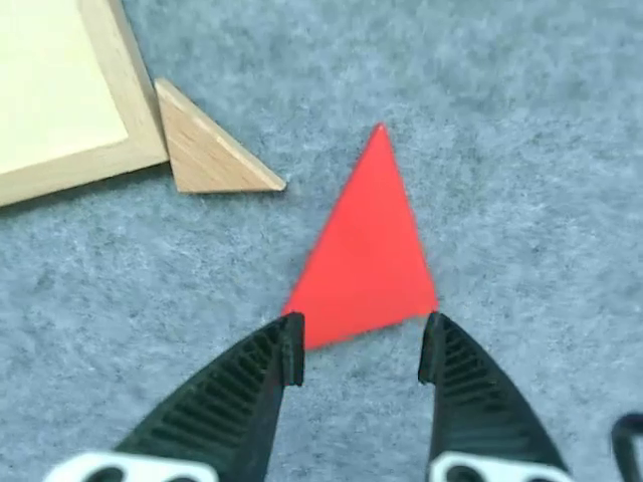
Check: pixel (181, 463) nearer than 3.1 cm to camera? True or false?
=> false
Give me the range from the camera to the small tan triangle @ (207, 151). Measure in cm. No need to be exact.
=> 14 cm
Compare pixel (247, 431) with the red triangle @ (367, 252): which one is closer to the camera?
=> pixel (247, 431)
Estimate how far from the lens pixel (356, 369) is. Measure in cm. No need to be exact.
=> 18 cm
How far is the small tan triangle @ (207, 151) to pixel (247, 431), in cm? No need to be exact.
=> 9 cm
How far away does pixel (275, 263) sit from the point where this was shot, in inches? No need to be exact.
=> 6 in
